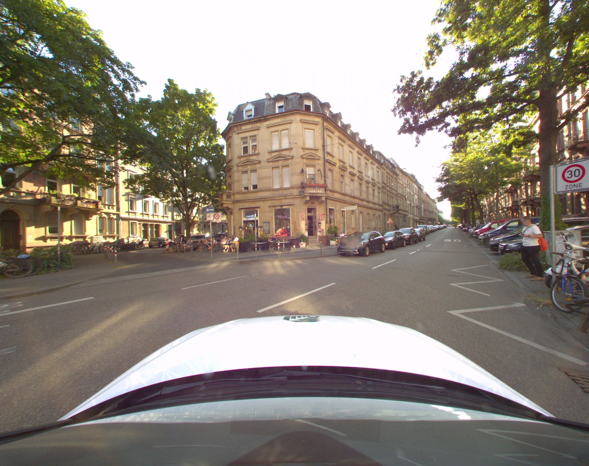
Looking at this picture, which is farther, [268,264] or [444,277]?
[268,264]

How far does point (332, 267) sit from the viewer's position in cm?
937

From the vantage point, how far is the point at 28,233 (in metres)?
18.7

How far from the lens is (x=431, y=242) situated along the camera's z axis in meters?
22.1

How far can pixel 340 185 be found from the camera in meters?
24.3

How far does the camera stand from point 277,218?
69.7 feet

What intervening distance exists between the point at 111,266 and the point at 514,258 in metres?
18.1

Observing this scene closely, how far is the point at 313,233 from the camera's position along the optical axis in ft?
71.9

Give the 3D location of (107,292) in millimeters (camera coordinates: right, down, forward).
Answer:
(-5768, 1801, 6657)

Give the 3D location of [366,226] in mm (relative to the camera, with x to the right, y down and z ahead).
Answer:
(9487, -704, 30910)

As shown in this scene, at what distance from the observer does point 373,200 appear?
34.6 metres

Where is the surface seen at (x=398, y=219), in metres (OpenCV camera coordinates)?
(21.29, -2.59, 47.02)

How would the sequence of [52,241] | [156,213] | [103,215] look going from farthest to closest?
[156,213], [103,215], [52,241]

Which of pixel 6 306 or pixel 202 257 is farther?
pixel 202 257

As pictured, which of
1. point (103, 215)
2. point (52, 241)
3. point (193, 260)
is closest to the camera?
point (193, 260)

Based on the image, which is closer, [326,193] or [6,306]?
[6,306]

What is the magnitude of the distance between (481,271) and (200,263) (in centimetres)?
1295

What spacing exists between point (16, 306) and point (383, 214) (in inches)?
1553

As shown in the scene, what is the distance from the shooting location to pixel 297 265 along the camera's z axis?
35.0 ft

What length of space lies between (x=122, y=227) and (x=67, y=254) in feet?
68.9

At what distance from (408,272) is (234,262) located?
9.34 m

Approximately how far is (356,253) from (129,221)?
103ft

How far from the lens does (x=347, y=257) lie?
1302 cm
